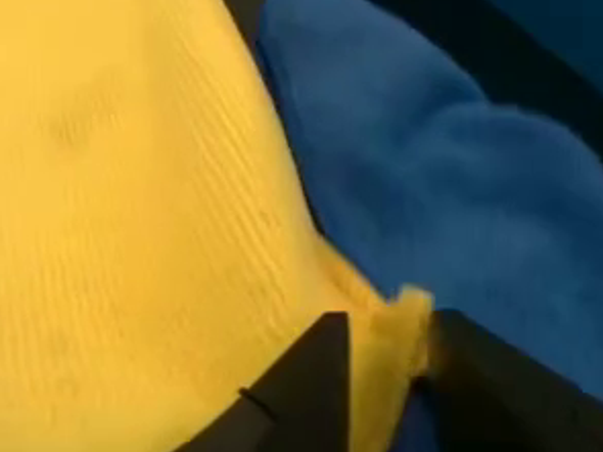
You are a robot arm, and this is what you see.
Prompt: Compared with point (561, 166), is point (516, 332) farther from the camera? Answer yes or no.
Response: No.

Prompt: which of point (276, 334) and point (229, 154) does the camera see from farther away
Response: Point (229, 154).

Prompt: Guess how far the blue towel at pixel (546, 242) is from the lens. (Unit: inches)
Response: Approx. 6.0 inches.

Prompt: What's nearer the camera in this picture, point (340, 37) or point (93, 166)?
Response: Point (93, 166).

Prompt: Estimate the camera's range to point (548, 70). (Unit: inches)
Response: Approx. 9.7 inches.

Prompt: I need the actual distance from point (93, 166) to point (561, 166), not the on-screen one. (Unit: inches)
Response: Approx. 4.4 inches.

